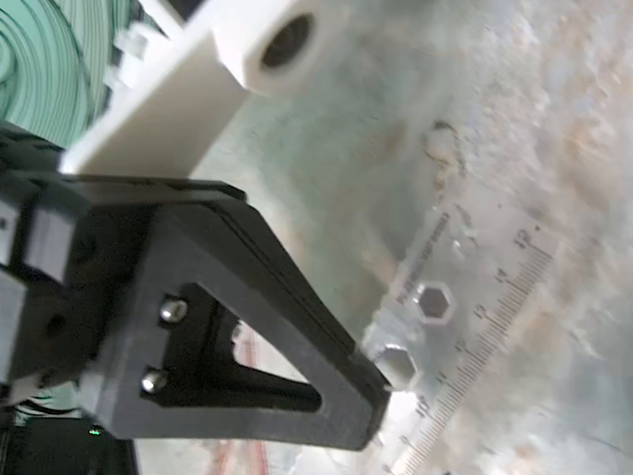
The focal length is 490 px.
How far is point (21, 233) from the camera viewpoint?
5.26 inches

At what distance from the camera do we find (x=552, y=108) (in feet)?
0.45

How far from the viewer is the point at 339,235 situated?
211 mm

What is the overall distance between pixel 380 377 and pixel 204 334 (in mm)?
60

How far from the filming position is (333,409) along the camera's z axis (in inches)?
5.87

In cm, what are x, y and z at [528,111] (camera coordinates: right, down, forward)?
(6.3, -3.5, 14.5)

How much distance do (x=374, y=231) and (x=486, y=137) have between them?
2.17 inches

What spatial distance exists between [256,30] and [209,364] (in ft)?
0.34

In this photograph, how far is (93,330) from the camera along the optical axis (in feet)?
0.51

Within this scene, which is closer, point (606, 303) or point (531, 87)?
point (606, 303)

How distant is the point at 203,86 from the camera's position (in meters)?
0.16

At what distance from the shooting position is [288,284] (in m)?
0.15

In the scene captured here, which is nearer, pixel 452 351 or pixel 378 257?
pixel 452 351

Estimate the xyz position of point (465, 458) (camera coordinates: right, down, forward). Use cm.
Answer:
(4.3, 5.9, 14.4)

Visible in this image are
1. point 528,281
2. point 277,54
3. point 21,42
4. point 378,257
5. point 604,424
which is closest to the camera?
point 604,424

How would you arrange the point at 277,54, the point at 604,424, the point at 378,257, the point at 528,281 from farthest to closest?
the point at 378,257 > the point at 277,54 > the point at 528,281 > the point at 604,424

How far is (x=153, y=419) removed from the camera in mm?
155

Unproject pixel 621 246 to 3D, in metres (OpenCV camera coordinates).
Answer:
(0.074, 0.002, 0.118)

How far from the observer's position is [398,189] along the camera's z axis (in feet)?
0.61

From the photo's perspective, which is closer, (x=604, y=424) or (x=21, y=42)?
(x=604, y=424)

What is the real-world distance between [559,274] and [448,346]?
0.04 metres

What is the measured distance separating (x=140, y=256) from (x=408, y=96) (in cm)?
11.2

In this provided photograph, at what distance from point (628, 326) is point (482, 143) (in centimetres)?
6.7
